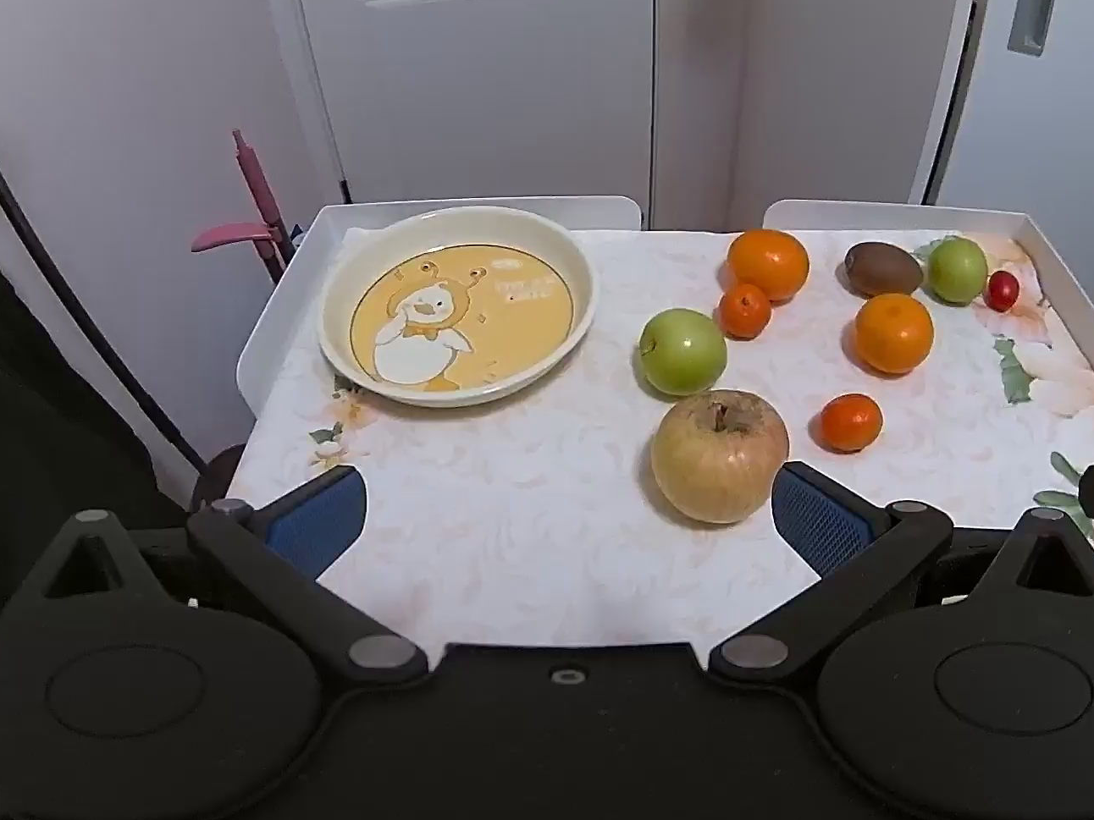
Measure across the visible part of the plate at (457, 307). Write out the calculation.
Real span ≈ 19.5 cm
Opposite edges: (319, 327), (597, 287)
Span in the image = √((597 - 319)² + (327 - 287)²) = 281 px
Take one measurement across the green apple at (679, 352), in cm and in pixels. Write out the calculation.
Real span ≈ 5.5 cm
Opposite edges: (638, 352), (726, 352)
Span in the image = 726 - 638 = 88 px
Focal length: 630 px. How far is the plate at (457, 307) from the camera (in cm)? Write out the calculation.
Depth = focal length × real span / span in the image = 630 × 19.5 / 281 = 43.7 cm
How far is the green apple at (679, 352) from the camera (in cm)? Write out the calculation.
Depth = focal length × real span / span in the image = 630 × 5.5 / 88 = 39.4 cm
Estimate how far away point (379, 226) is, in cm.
52.4
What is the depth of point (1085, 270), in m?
0.617
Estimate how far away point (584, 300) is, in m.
0.437
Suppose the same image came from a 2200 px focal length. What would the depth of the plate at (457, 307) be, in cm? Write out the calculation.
Depth = focal length × real span / span in the image = 2200 × 19.5 / 281 = 152.7 cm
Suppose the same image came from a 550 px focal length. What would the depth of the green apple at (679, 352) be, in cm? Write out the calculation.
Depth = focal length × real span / span in the image = 550 × 5.5 / 88 = 34.4 cm
